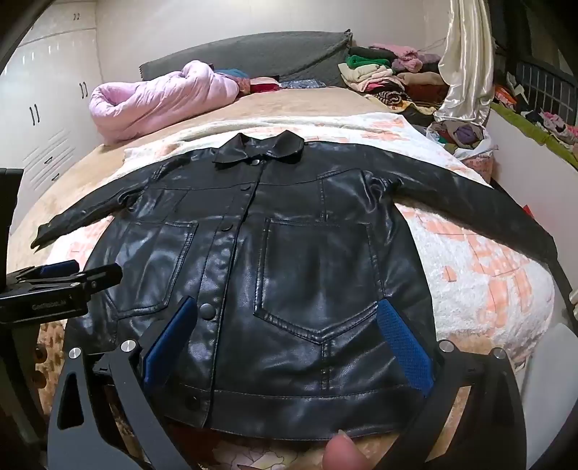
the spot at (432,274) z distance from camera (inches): 8.7
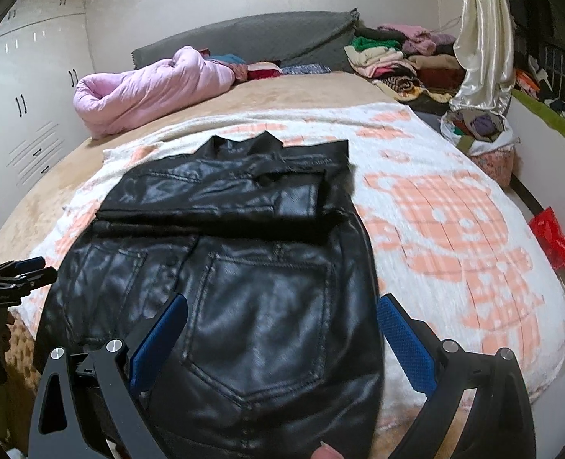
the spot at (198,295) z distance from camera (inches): 8.7
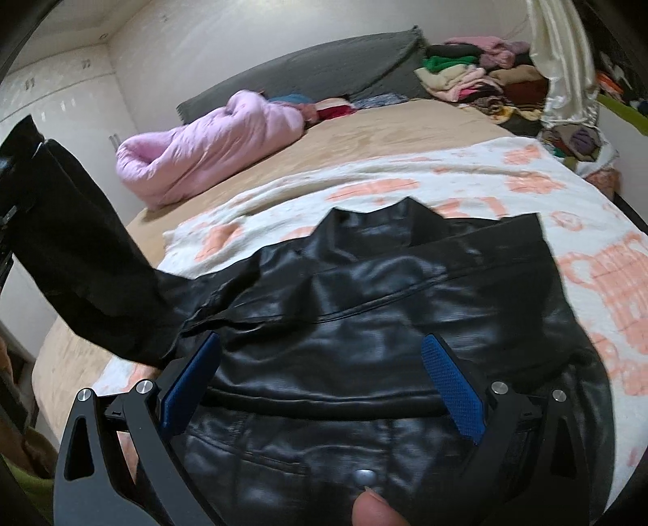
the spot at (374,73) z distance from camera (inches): 55.5
